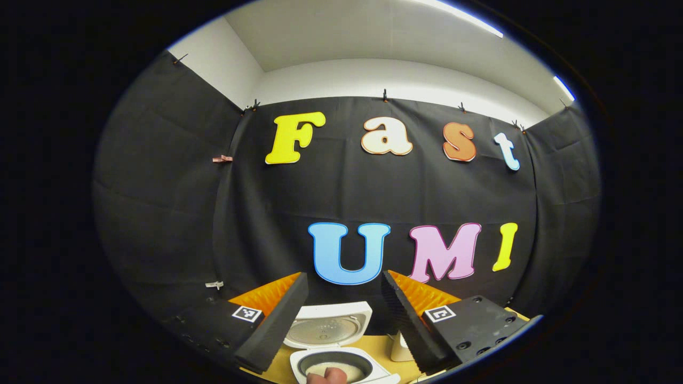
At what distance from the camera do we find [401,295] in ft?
0.311

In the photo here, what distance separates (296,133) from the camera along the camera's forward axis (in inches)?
31.33

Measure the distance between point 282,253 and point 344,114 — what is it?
32.47 inches

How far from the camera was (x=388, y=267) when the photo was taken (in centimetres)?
62.9

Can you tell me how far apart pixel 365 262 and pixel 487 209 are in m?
0.642

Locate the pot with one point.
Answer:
(355, 368)

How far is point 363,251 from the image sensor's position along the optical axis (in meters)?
0.658

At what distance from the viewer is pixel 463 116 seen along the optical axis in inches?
27.87

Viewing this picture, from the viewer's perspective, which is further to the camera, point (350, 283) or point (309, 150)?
point (309, 150)

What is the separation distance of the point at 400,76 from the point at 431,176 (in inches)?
34.19

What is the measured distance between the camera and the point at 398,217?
0.670 m

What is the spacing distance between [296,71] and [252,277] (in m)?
1.563

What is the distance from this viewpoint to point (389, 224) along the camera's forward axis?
66.8 centimetres

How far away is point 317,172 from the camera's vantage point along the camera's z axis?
2.436 ft

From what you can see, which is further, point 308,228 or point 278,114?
point 278,114

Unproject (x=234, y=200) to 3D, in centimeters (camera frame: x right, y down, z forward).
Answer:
(-54.6, 2.6, 74.2)

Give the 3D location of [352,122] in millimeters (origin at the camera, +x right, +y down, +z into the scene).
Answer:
(51, -416, 785)
